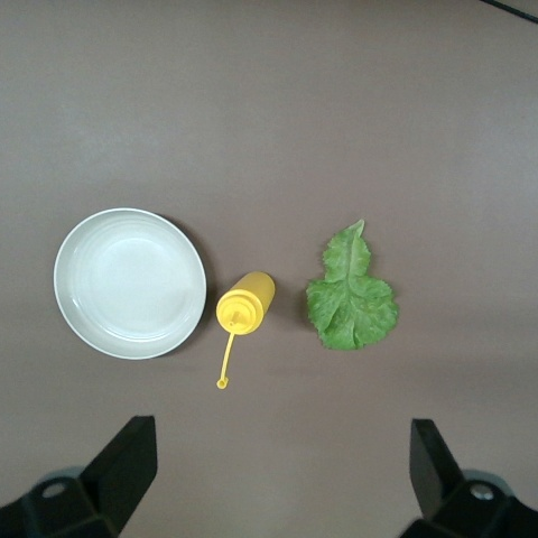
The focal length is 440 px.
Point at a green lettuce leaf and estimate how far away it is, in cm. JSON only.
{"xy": [352, 297], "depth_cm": 56.1}
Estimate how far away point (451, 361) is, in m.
0.59
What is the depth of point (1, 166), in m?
0.56
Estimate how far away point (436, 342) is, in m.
0.58
